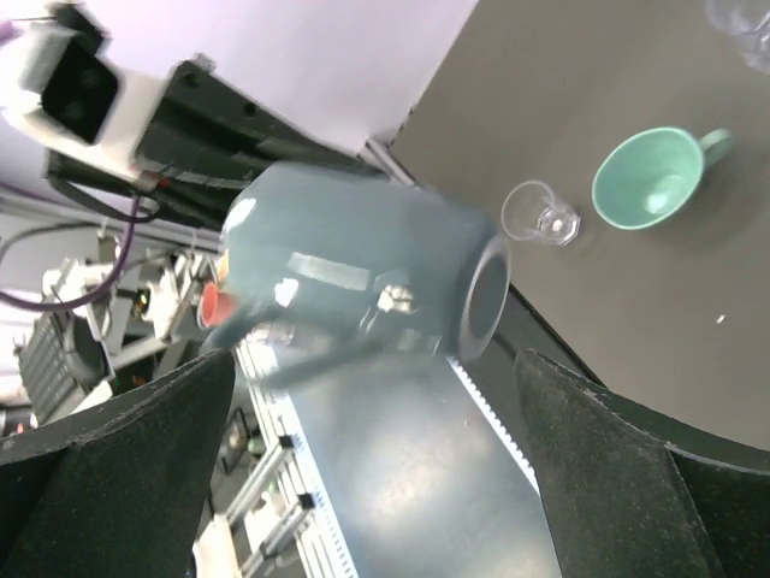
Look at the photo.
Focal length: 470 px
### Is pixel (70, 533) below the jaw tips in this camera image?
Yes.

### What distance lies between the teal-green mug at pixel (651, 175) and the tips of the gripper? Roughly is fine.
About 431 mm.

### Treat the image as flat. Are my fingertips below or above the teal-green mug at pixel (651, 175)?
Below.

